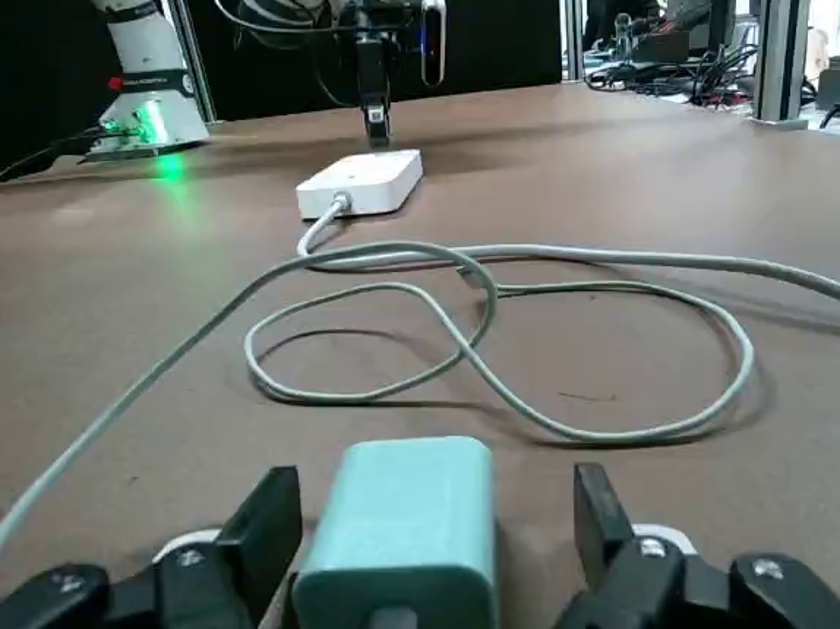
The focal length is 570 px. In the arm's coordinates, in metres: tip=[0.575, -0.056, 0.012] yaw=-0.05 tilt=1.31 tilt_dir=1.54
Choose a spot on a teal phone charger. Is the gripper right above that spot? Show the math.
Teal phone charger: at (400, 527)
Spot straight below the gripper: (439, 478)
Gap right in the picture ≈ -0.006 m
Gap up in the picture ≈ -0.028 m
Picture right, in the arm's axes = (cos(yaw), sin(yaw)) = (cos(-0.05), sin(-0.05)) = (0.999, -0.050)
Picture up, in the arm's axes = (-sin(yaw), cos(yaw)) = (0.050, 0.999)
Move = gap right * picture right + gap up * picture up = -0.006 * (0.999, -0.050) + (-0.028) * (0.050, 0.999) = (-0.007, -0.028) m
Target = tip + move = (0.575, -0.056) + (-0.007, -0.028) = (0.568, -0.084) m
Length of the move = sqrt((-0.007)^2 + (-0.028)^2) = 0.029 m
Lined up (within 0.02 m)? 0.029 >= 0.02, so no
